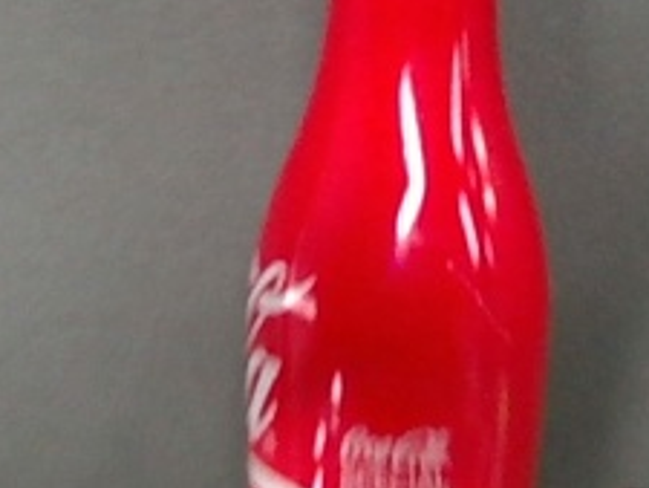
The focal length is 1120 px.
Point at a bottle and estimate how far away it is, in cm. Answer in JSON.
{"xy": [393, 368], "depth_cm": 15.5}
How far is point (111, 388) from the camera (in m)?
0.220
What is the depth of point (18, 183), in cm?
21.5
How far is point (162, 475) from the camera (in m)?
0.222
